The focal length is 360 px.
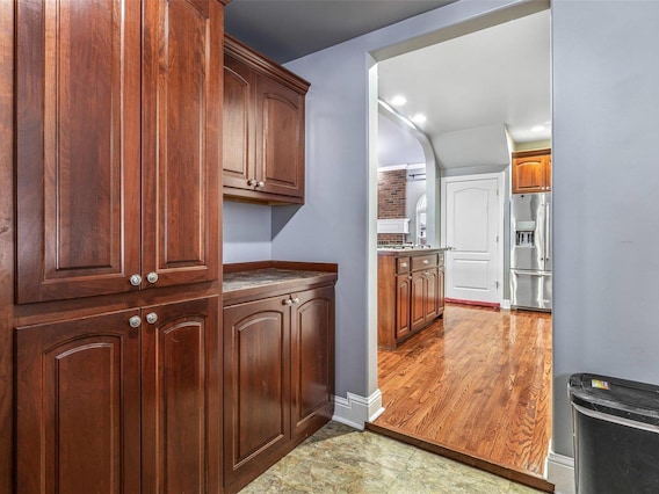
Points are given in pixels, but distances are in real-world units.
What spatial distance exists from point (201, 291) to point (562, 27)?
78.7 inches

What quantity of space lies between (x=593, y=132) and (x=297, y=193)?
1.65 metres

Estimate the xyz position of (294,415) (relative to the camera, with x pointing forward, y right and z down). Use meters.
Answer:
(2.02, -0.20, 0.94)

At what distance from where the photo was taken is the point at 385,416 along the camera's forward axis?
2348mm

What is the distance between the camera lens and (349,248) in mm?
2348

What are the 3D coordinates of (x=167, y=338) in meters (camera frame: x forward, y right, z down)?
(1.32, -0.59, 0.33)

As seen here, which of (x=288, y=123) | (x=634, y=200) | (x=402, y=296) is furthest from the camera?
(x=402, y=296)

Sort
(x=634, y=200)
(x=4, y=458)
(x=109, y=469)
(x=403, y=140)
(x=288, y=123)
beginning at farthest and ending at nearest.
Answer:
1. (x=403, y=140)
2. (x=288, y=123)
3. (x=634, y=200)
4. (x=109, y=469)
5. (x=4, y=458)

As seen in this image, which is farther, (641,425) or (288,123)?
(288,123)

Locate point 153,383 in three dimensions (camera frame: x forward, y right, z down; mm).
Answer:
(1275, -618, 480)

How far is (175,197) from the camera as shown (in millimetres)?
1343

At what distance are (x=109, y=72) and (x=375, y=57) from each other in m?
1.68

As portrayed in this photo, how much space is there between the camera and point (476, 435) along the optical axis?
83.6 inches

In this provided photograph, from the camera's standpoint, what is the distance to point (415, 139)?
5.60 meters

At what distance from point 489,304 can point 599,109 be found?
4.70 meters

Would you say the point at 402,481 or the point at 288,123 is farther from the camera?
the point at 288,123

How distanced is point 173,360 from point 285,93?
5.84 ft

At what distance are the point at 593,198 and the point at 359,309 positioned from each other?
137 cm

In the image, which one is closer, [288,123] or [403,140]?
[288,123]

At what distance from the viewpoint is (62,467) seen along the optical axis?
3.46ft

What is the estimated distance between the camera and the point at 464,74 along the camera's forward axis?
339 cm

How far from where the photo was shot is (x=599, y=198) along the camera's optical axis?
1.59 m

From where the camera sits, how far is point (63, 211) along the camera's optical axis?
105cm
